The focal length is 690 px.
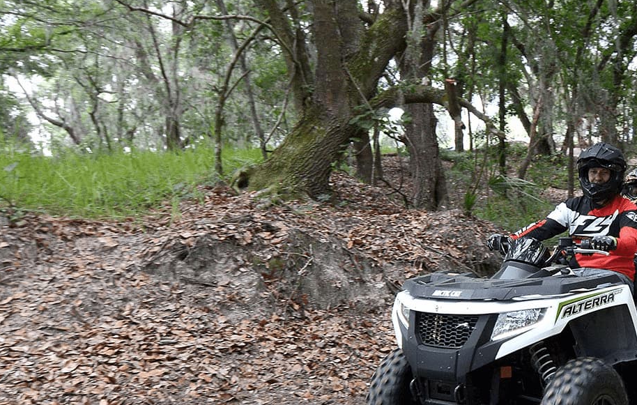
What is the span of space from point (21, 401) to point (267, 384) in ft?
5.92

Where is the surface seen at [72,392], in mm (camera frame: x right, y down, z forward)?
(-1818, 1458, 5576)

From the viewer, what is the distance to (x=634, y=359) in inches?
162

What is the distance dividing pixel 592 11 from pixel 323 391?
468 inches

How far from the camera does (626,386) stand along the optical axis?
4.31m

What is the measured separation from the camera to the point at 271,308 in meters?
7.03

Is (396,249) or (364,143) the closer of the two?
(396,249)

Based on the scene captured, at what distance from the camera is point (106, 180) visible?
30.1 ft

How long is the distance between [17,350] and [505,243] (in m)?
4.04

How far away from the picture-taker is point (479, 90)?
11.7 metres

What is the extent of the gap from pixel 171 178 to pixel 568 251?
6.28m

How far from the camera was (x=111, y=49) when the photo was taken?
3244 centimetres

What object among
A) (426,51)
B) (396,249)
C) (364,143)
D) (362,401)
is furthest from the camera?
(426,51)

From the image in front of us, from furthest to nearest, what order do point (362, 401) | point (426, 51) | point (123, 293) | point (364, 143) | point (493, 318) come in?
point (426, 51)
point (364, 143)
point (123, 293)
point (362, 401)
point (493, 318)

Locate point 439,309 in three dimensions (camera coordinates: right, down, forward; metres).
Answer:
(0.70, 0.61, 3.84)

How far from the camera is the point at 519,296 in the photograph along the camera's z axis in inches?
144

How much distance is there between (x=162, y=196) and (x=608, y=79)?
40.5 ft

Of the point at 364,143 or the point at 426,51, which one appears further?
the point at 426,51

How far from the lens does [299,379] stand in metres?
6.12

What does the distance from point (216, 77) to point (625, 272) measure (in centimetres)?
2415

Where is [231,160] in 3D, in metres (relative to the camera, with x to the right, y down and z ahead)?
(-1.19, -0.58, 10.45)

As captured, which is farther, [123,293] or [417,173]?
[417,173]

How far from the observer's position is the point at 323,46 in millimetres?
9362
